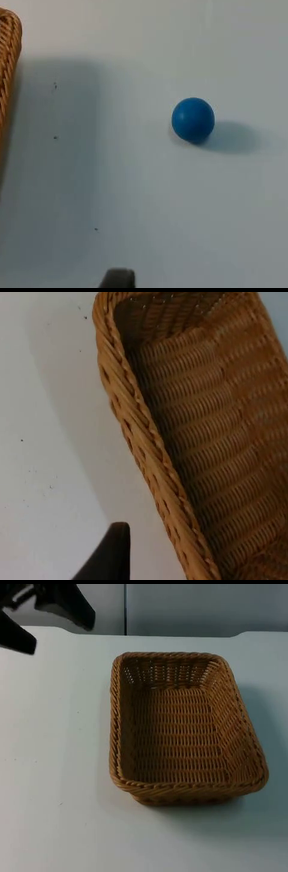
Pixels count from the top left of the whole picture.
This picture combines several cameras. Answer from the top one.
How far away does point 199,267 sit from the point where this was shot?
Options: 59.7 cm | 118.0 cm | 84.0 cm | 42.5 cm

42.5 cm

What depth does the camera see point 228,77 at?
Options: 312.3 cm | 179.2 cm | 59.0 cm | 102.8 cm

59.0 cm

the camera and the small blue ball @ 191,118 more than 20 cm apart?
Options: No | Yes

Yes

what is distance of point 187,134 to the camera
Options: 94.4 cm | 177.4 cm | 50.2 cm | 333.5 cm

50.2 cm

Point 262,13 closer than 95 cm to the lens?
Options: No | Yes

Yes

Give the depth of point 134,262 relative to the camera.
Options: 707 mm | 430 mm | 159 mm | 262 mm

430 mm

